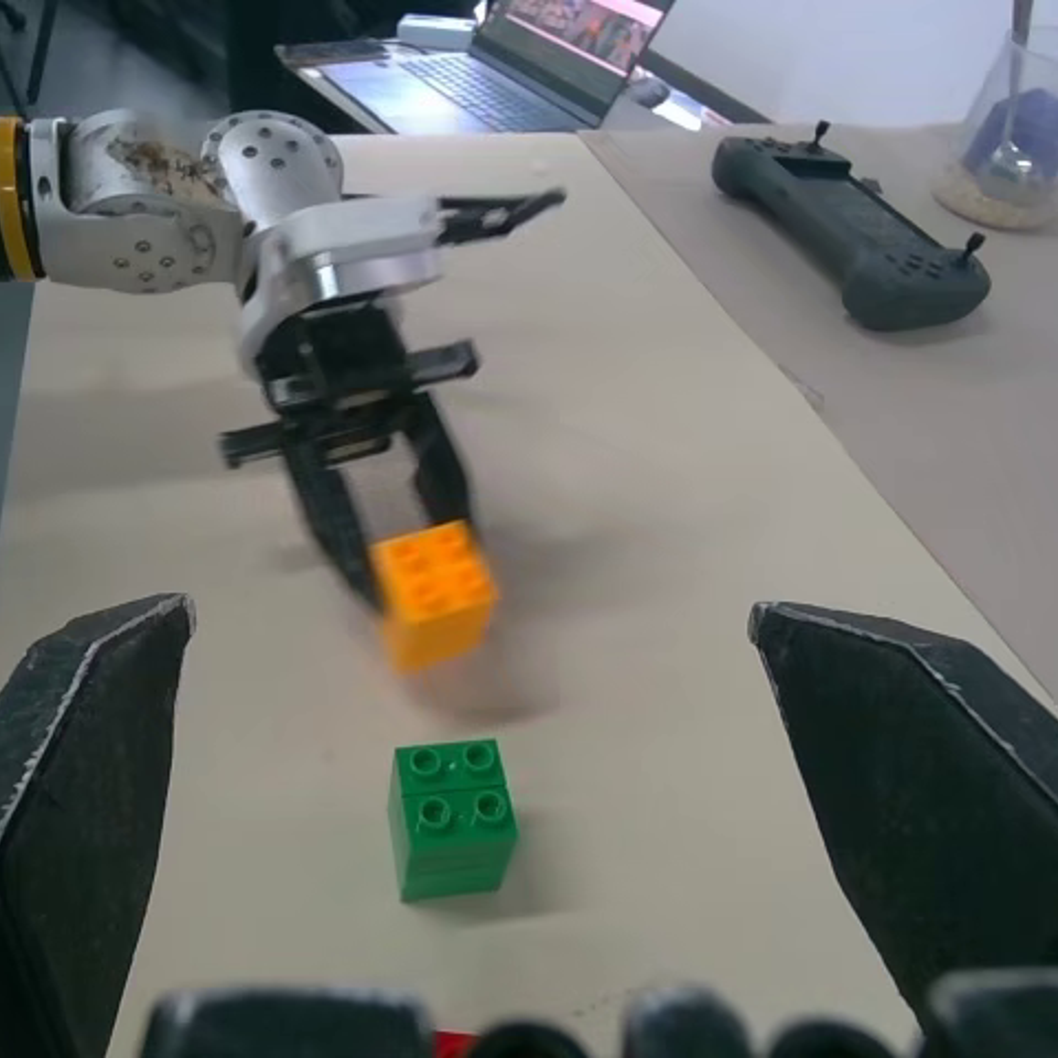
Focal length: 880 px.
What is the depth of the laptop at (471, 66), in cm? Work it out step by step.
Actual size ≈ 42.4 cm
Endpoints: (320, 70), (638, 63)
Size in pixels = sqrt((638 - 320)^2 + (70 - 63)^2) = 318 px
Depth = focal length * actual size / size in pixels = 880 * 42.4 / 318 = 117.3 cm
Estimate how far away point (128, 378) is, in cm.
41.6
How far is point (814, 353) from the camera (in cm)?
48.6
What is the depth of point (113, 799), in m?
0.075
